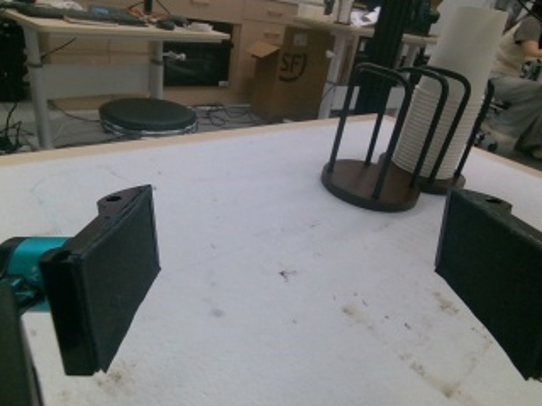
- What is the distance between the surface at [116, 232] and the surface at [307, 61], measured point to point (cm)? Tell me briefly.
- Around 284.0 cm.
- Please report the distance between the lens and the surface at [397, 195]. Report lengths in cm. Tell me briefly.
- That's 38.5 cm.
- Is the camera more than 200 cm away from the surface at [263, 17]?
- Yes.
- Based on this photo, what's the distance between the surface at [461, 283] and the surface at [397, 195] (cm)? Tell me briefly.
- Close to 30.4 cm.
